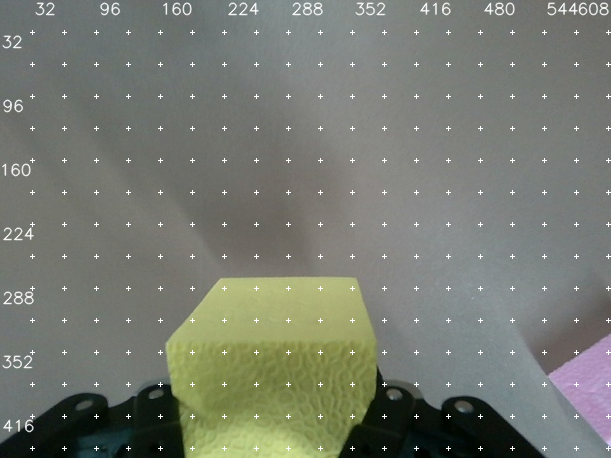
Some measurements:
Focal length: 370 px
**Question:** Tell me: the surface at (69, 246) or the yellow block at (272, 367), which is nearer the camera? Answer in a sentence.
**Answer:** That would be the yellow block at (272, 367).

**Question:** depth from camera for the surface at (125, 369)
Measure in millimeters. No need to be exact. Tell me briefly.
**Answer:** Roughly 294 millimetres.

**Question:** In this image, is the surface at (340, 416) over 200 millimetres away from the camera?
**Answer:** no

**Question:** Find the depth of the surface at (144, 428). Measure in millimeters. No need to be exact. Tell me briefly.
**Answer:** Close to 93 millimetres.

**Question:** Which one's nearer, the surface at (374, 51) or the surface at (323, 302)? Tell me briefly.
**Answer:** Closer: the surface at (323, 302)

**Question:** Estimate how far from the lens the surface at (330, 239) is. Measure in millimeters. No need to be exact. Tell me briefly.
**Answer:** Depth: 250 millimetres.

